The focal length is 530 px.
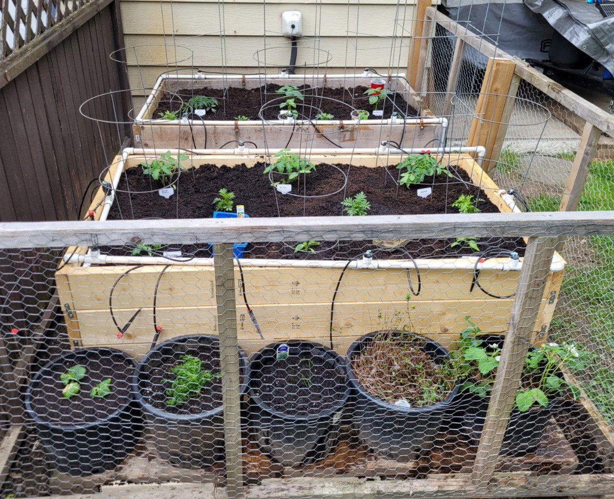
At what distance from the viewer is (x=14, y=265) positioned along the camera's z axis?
239 cm

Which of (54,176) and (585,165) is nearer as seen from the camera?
(585,165)

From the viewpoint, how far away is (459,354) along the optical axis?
2277 millimetres

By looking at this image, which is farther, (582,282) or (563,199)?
(582,282)

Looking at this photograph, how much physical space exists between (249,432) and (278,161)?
155 cm

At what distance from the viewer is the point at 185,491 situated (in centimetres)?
185

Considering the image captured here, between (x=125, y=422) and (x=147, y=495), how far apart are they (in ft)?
0.95

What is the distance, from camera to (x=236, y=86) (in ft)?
15.0

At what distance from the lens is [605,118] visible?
221cm

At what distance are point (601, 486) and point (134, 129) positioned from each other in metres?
3.16

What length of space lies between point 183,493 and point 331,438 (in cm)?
59

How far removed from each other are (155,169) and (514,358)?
6.86 ft

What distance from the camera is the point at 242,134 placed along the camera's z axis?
3668mm

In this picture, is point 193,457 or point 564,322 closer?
point 193,457

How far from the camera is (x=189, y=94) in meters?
4.37

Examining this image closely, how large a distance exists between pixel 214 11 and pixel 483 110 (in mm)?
2511

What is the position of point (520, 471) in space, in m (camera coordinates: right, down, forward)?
(0.83, 0.87, 2.06)

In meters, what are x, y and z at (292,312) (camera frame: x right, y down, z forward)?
(-0.06, 0.28, 2.31)

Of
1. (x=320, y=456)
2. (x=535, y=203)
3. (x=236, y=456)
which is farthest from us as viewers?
(x=535, y=203)

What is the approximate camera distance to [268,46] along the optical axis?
15.2 ft

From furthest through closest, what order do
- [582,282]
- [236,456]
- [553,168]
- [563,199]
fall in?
[553,168], [582,282], [563,199], [236,456]

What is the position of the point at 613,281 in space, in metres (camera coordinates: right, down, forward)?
(1.83, 0.19, 3.15)

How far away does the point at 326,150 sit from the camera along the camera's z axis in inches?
134
